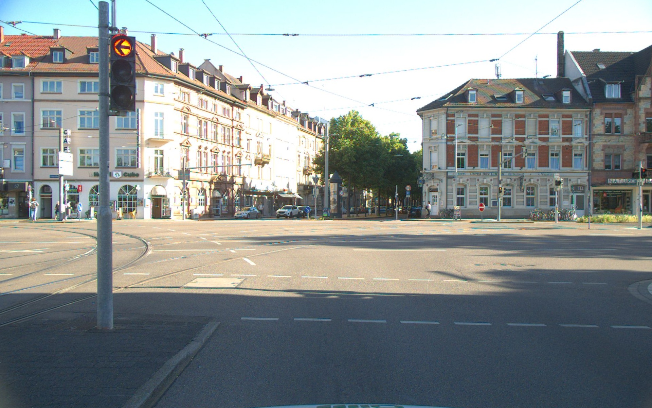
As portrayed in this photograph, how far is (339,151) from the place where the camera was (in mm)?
67204

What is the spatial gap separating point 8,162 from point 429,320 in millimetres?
60775

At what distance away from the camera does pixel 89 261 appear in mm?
12895

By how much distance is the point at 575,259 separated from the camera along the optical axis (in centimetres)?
1473

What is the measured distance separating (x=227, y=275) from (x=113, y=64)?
5.22 m

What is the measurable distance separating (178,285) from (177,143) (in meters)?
52.9

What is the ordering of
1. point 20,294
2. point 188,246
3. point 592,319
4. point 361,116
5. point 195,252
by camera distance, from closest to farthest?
point 592,319
point 20,294
point 195,252
point 188,246
point 361,116

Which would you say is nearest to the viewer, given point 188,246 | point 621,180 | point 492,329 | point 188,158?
point 492,329

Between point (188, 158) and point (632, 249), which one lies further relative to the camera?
point (188, 158)

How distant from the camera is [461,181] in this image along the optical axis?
190ft

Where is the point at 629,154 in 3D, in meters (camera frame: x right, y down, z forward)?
(31.66, -4.71, 58.27)

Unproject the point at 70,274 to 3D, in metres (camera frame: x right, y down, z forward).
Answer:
(-5.11, 1.37, 10.74)

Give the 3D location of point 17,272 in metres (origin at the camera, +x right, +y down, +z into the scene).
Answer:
(-6.30, 1.37, 11.01)

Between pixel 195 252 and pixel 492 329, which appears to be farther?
pixel 195 252

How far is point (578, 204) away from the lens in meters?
58.4

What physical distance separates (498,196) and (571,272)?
42.3m

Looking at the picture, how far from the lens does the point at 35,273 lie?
10.8m

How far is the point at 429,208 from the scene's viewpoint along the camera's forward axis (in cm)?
5689

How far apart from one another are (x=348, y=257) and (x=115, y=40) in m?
9.41

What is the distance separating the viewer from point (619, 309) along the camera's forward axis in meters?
8.14

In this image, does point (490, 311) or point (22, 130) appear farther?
point (22, 130)

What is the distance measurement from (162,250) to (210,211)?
5221 centimetres

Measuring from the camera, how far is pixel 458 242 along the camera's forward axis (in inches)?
783
